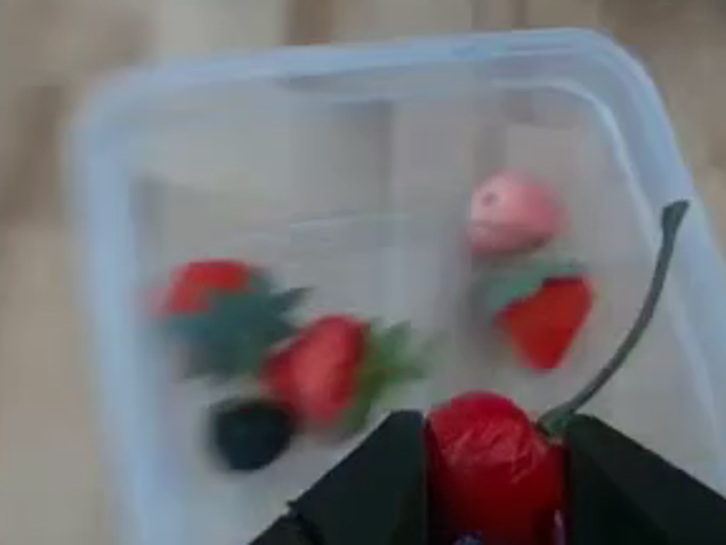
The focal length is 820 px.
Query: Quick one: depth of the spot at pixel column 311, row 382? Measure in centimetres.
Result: 26.9 cm
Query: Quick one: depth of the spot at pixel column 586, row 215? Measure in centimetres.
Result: 33.3 cm
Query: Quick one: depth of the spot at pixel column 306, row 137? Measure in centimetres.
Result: 32.4 cm
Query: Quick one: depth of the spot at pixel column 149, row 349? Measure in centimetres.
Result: 28.1 cm
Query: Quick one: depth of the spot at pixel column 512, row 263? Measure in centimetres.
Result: 31.0 cm
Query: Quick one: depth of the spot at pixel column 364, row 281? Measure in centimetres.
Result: 30.1 cm
